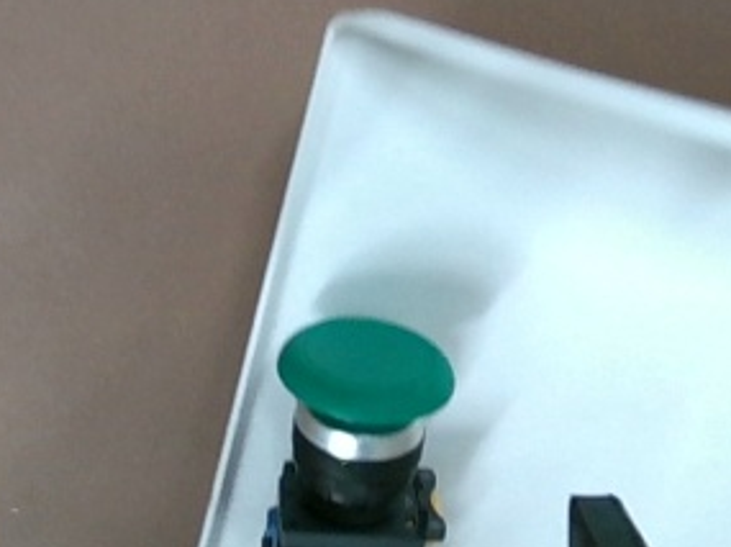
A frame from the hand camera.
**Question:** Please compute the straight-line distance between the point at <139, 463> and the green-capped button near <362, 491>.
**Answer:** 15.5 cm

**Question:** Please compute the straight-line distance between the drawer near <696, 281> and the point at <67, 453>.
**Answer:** 21.2 cm

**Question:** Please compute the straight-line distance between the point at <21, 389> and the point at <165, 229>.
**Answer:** 7.3 cm

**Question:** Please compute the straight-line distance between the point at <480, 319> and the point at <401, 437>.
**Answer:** 4.8 cm

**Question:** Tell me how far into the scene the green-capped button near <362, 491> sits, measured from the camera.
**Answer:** 20.7 cm

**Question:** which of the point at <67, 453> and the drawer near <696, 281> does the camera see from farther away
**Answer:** the point at <67, 453>

